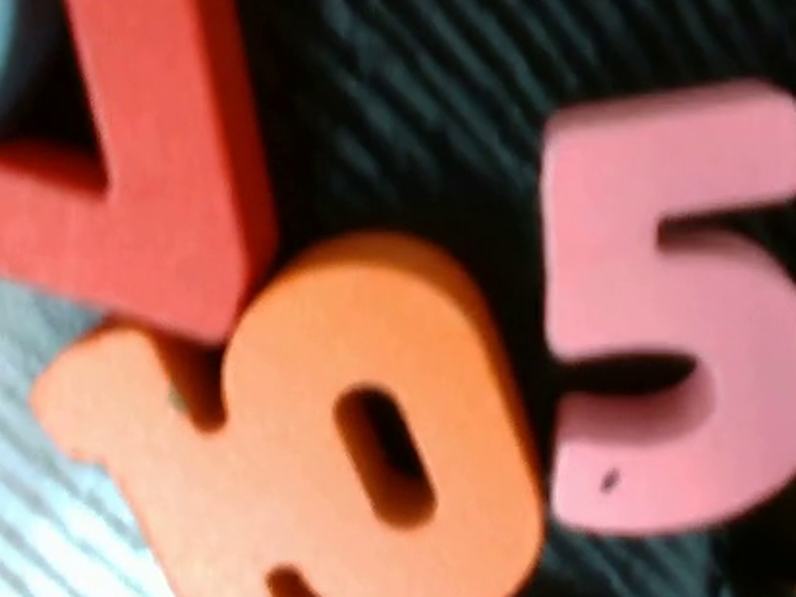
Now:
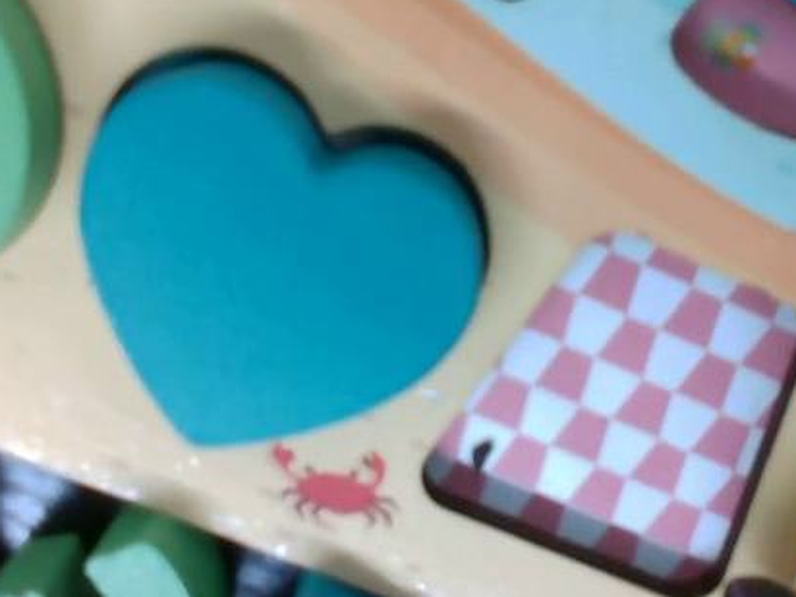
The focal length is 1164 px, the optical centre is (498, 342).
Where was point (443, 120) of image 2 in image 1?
out of view
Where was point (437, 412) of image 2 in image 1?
out of view
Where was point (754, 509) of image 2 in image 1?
out of view
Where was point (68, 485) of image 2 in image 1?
out of view
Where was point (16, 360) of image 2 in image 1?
out of view
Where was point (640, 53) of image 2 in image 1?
out of view
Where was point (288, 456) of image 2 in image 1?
out of view
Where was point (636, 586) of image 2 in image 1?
out of view
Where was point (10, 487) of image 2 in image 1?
out of view
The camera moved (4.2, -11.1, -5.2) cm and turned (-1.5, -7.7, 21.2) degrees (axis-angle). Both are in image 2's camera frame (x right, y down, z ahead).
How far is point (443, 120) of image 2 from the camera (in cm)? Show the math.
Match in image 1: out of view, so can't triangulate
Depth ≈ 10.8 cm
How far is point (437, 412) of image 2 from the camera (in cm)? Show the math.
Match in image 1: out of view, so can't triangulate
Depth ≈ 11.9 cm
